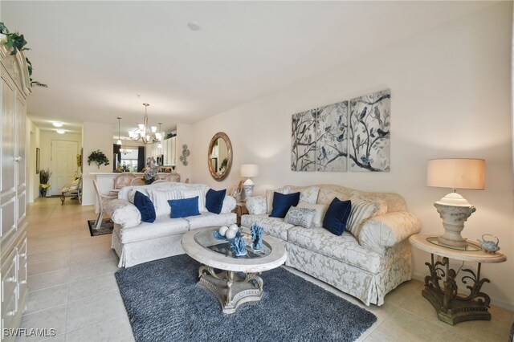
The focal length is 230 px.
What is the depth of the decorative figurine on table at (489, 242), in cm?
177.2
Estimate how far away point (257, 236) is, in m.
2.139
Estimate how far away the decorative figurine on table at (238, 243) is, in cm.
201.4
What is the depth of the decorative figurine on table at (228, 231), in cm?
233.8
